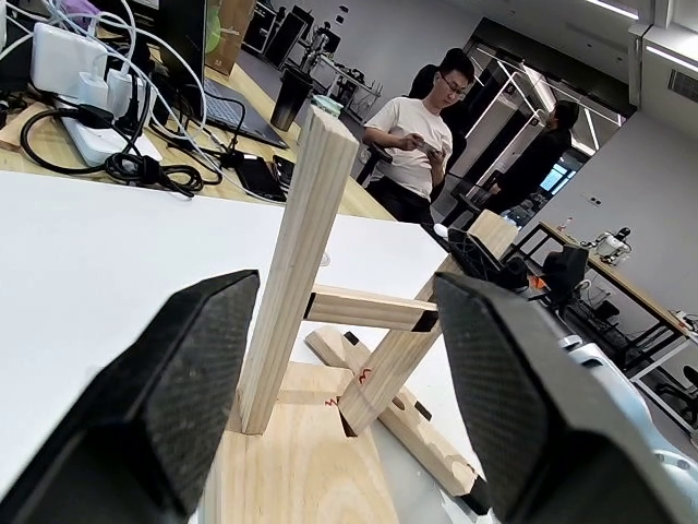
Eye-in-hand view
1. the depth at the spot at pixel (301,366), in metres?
In this image, the depth of the spot at pixel (301,366) is roughly 0.311 metres.
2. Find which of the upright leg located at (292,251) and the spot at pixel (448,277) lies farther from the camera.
Looking at the upright leg located at (292,251) and the spot at pixel (448,277), the one further back is the upright leg located at (292,251).
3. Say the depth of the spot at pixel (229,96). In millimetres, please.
The z-distance from the camera to the spot at pixel (229,96) is 955 millimetres.
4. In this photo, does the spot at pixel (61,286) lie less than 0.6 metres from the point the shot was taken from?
yes
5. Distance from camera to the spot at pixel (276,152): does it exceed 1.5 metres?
no
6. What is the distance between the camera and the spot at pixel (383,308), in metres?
The camera is separated from the spot at pixel (383,308) by 0.209 metres.
